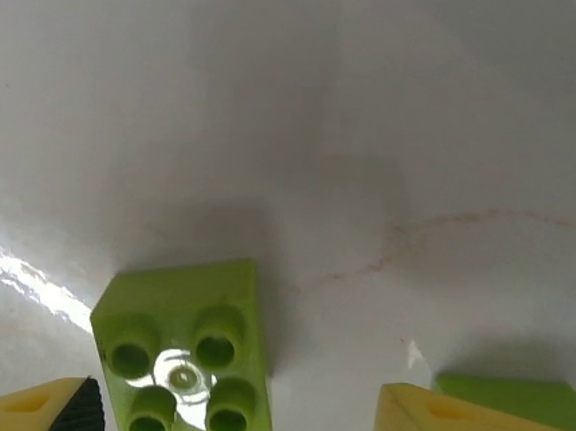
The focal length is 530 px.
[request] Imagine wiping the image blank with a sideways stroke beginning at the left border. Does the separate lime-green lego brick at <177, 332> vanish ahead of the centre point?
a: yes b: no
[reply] a
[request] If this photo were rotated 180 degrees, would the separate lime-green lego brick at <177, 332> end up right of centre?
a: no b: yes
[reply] b
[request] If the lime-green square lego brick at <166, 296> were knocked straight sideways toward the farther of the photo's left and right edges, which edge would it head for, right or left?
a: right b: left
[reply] a
